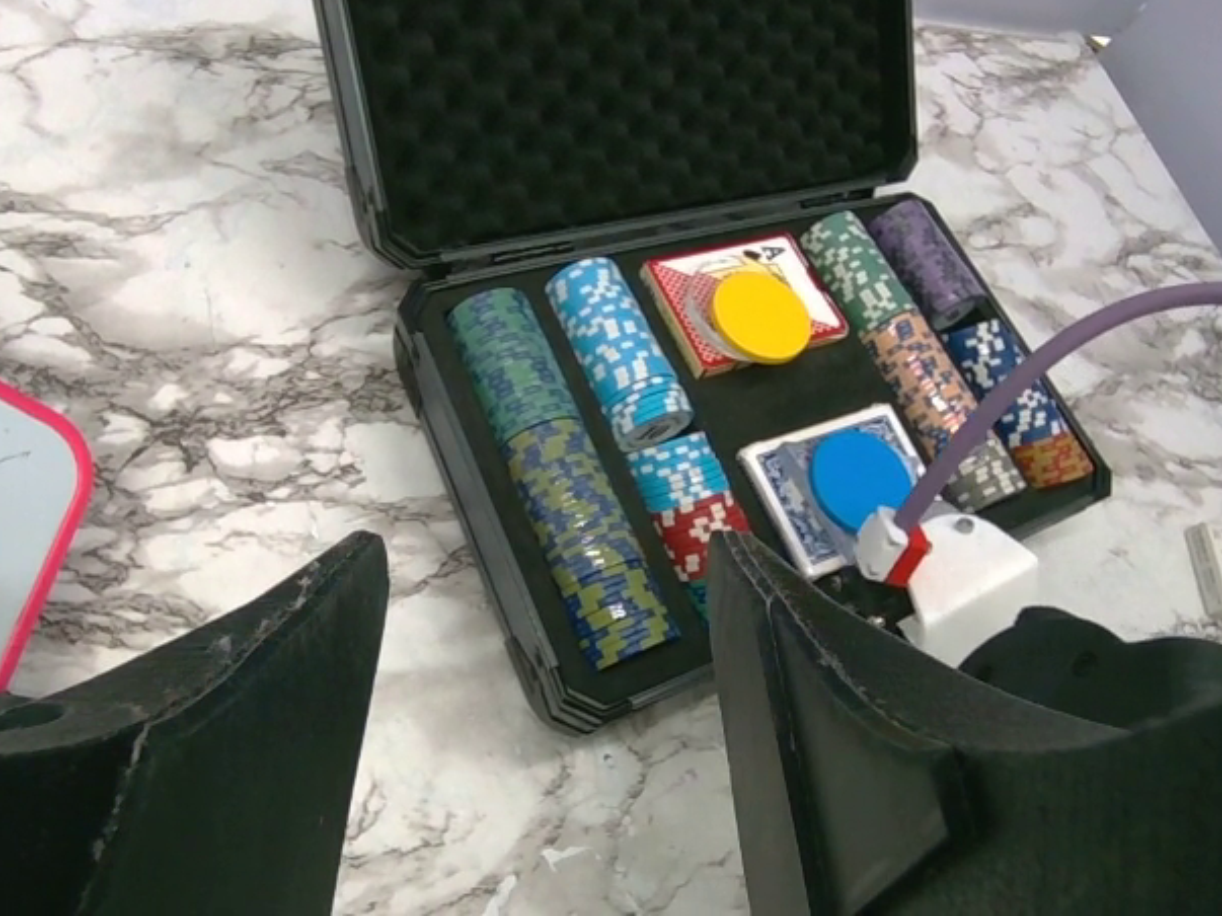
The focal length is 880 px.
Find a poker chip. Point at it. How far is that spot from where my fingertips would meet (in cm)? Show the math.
Where the fingertips would meet: at (550, 551), depth ≈ 14.9 cm
Poker chip: at (637, 388), depth ≈ 38.6 cm
Ahead = object depth − fingertip depth = 38.6 − 14.9 = 23.7 cm
Right of the fingertips ≈ 2.6 cm
Down from the fingertips ≈ -4.1 cm
Distance = √(ahead² + right² + down²) = √(23.7² + 2.6² + (-4.1)²) = 24.2 cm
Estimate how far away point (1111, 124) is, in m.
0.728
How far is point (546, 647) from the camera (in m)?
0.340
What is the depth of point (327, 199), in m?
0.469
